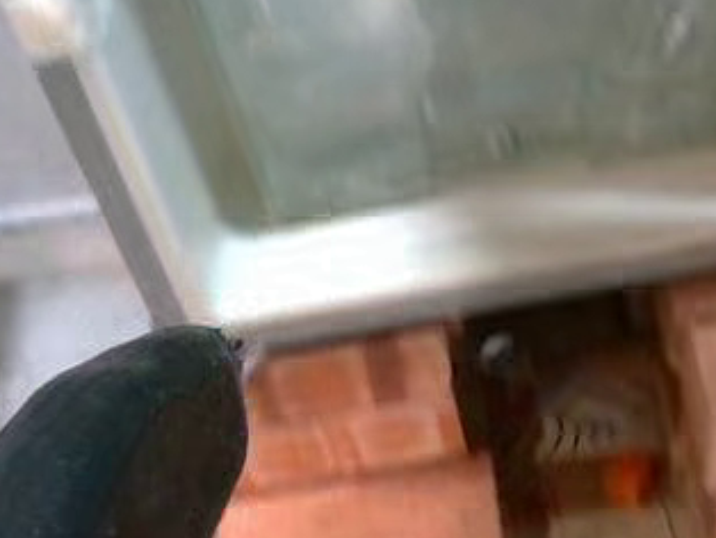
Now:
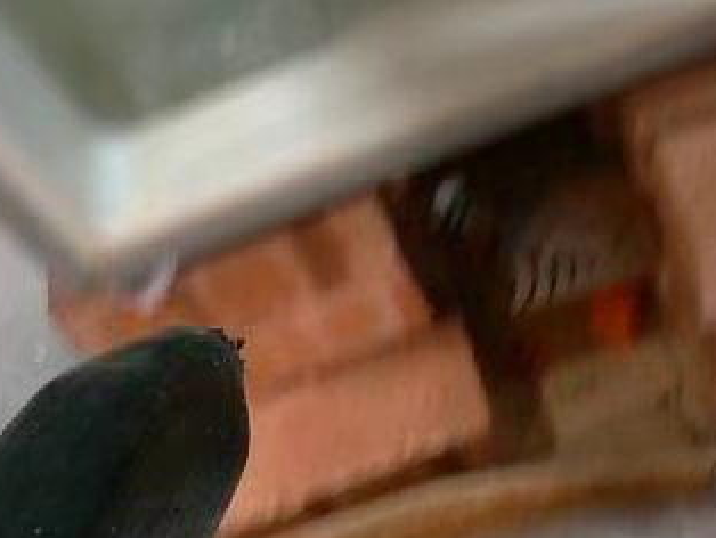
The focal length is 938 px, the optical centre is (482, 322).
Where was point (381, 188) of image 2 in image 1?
[448, 326]
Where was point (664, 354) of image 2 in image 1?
[665, 520]
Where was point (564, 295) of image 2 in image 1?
[586, 451]
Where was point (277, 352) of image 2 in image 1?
[326, 448]
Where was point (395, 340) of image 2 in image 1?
[431, 460]
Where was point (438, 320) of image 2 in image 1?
[471, 451]
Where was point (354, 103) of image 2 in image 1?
[443, 249]
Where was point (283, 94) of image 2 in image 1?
[385, 231]
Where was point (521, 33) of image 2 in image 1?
[592, 220]
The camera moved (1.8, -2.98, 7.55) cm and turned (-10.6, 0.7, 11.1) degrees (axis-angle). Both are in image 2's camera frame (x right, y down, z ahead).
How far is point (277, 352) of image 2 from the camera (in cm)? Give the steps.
Same point in image 1: (326, 448)
Lens distortion: small
Without the rotation = (326, 448) rotated by (10.6, -0.7, -11.1) degrees = (326, 303)
Shift in x = 326 - 277 = 49 px
Pixels from centre = 326 - 482 = -156 px
Depth = (focal length · move right - pixels from centre · move ahead) / shift = (938 · 1.8 - (-156) · 7.55) / 49 = (1688.4 - (-1177.8)) / 49 = 2866.2 / 49 = 58.5 cm
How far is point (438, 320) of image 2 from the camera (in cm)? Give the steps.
Same point in image 1: (471, 451)
Lens distortion: small
Without the rotation = (471, 451) rotated by (10.6, -0.7, -11.1) degrees = (468, 279)
Shift in y = 279 - 320 = -41 px
Pixels from centre = 279 - 322 = -43 px
Depth = (focal length · move down - pixels from centre · move ahead) / shift = (938 · (-2.98) - (-43) · 7.55) / (-41) = (-2795.24 - (-324.65)) / (-41) = -2470.59 / (-41) = 60.3 cm
